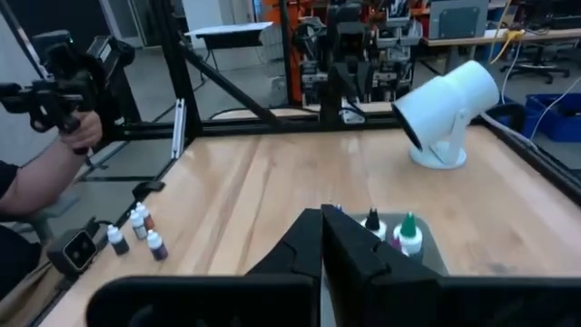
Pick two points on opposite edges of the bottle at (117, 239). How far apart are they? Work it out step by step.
Real size: about 4.7 cm
Opposite edges: (109, 225), (124, 252)
Size in the image = sqrt((124 - 109)^2 + (252 - 225)^2) = 31 px
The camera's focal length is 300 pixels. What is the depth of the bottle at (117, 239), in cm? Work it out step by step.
Depth = focal length * real size / size in the image = 300 * 4.7 / 31 = 45.5 cm
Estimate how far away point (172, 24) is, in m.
0.66
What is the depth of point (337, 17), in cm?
52.4
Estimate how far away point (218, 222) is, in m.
0.49
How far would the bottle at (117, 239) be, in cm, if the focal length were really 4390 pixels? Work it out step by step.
Depth = focal length * real size / size in the image = 4390 * 4.7 / 31 = 665.6 cm
